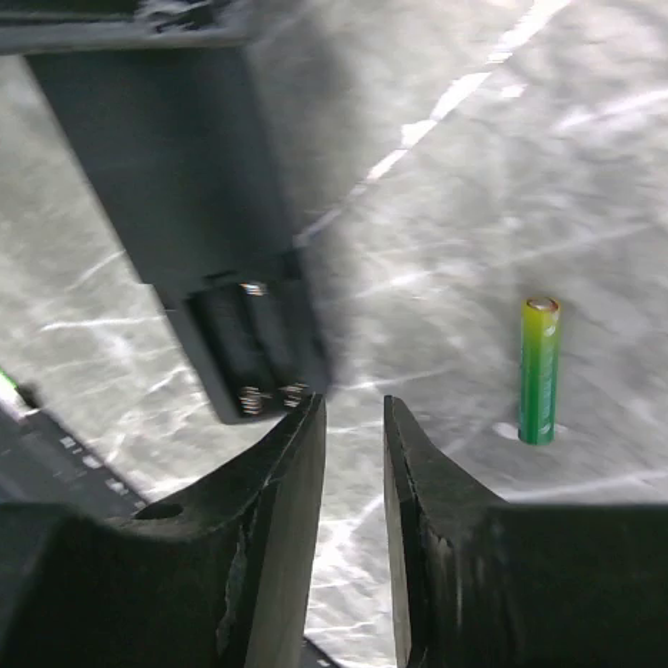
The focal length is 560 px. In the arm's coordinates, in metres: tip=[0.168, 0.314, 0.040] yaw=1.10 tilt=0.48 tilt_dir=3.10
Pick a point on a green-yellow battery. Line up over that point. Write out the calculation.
Green-yellow battery: at (540, 334)
Where the gripper would land: (372, 364)
Offset right in the image ≈ 0.047 m
Offset up in the image ≈ 0.017 m
Image right, in the arm's axes = (cos(yaw), sin(yaw)) = (cos(1.10), sin(1.10)) = (0.454, 0.891)
Image up, in the arm's axes = (-sin(yaw), cos(yaw)) = (-0.891, 0.454)
Move = offset right × image right + offset up × image up = 0.047 × (0.454, 0.891) + 0.017 × (-0.891, 0.454) = (0.006, 0.050) m
New position = tip + move = (0.168, 0.314) + (0.006, 0.050) = (0.174, 0.364) m
Length of the move = √(0.006² + 0.050²) = 0.050 m
Lined up already (within 0.02 m)? 0.050 ≥ 0.02, so no
